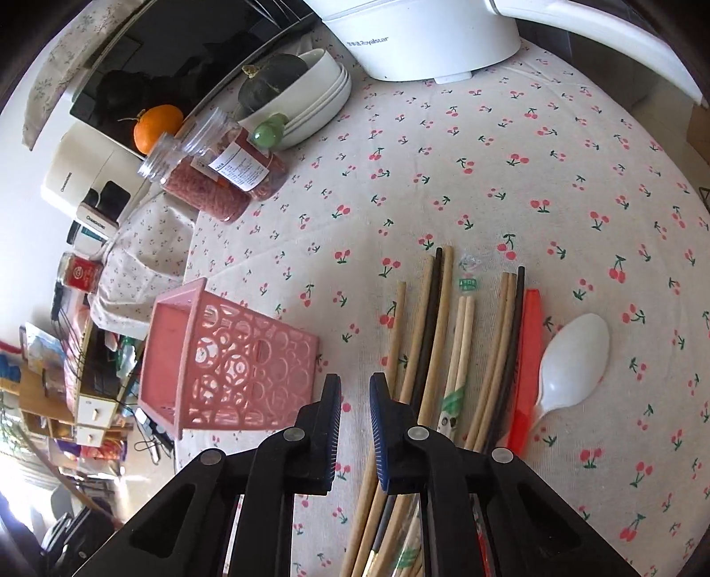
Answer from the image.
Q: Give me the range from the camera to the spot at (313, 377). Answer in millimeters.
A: 187 mm.
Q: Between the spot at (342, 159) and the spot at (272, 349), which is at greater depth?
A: The spot at (342, 159).
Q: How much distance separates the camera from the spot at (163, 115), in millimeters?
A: 228 mm.
